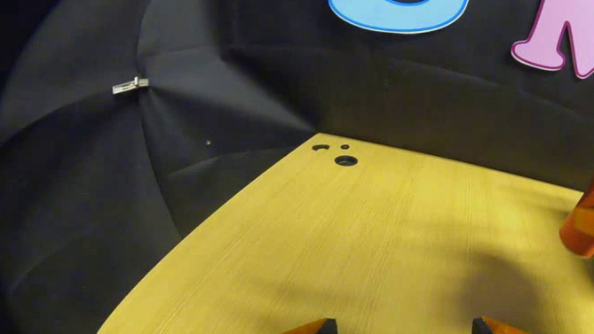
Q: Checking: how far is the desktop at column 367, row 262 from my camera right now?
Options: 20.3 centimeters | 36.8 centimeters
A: 36.8 centimeters
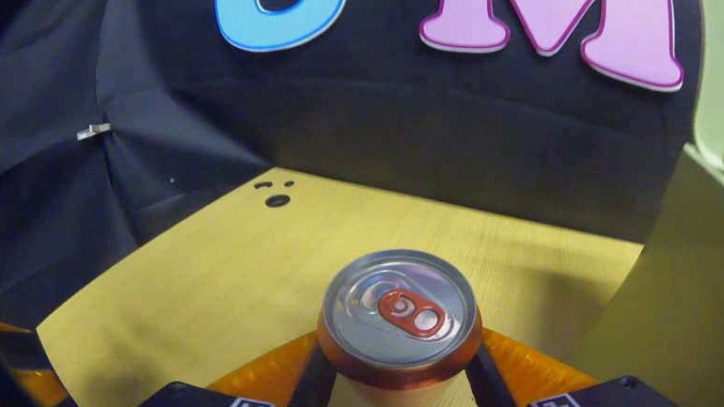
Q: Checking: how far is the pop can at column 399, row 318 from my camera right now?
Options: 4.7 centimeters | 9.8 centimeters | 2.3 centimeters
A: 9.8 centimeters
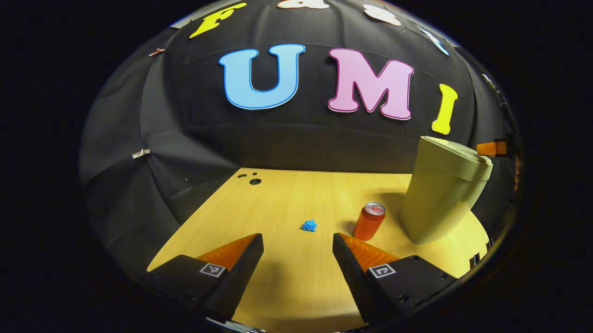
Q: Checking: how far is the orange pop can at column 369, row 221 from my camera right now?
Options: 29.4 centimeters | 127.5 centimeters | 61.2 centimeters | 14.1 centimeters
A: 29.4 centimeters
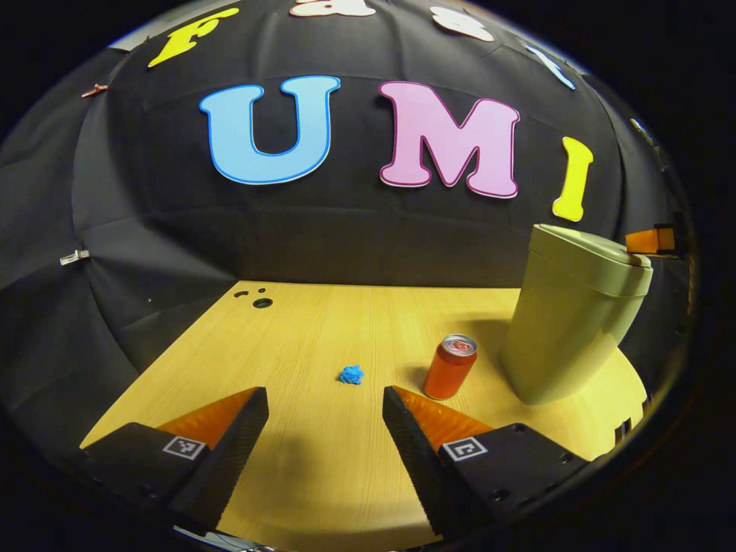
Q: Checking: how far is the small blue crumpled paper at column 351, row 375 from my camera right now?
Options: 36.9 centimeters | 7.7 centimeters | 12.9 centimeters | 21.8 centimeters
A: 36.9 centimeters
